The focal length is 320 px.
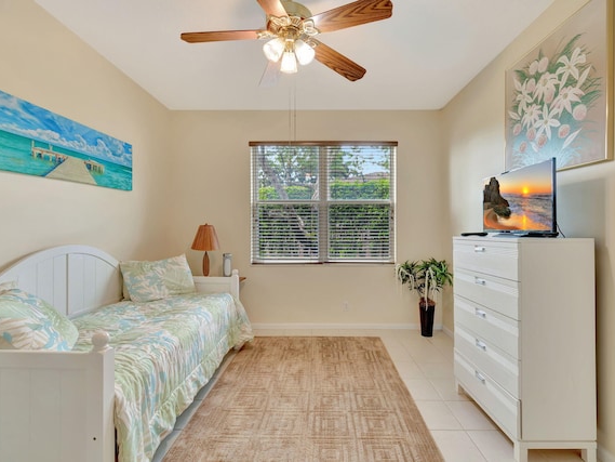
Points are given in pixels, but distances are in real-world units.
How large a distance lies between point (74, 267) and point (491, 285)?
2.85 m

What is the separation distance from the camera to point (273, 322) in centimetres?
387

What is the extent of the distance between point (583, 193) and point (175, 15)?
9.03 ft

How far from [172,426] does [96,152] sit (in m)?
2.15

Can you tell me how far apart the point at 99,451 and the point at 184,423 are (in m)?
0.83

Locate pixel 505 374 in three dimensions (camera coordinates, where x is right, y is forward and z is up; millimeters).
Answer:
(1094, 1699, -793)

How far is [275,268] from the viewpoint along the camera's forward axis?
3.88 m

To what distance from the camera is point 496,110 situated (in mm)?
2603

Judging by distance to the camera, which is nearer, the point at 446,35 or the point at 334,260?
the point at 446,35

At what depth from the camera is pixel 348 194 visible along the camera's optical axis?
390 centimetres

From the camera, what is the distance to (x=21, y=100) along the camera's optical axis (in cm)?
201

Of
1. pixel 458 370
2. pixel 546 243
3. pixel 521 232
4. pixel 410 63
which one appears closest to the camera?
pixel 546 243

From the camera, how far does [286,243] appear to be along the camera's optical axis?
12.9 feet

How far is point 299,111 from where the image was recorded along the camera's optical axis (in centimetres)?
387

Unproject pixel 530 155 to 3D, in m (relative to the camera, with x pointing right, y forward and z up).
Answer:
(1.56, 2.14, 0.53)

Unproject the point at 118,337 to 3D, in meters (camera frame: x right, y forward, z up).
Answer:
(-1.14, 1.98, -0.64)

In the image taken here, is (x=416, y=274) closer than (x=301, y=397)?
No

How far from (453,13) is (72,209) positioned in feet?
9.92

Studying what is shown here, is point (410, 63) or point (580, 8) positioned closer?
point (580, 8)

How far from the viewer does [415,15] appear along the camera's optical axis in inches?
82.4

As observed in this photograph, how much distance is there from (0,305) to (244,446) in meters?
1.39

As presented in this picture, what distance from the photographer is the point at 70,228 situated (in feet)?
7.97

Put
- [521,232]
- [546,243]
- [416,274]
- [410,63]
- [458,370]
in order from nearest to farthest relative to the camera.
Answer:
1. [546,243]
2. [521,232]
3. [458,370]
4. [410,63]
5. [416,274]
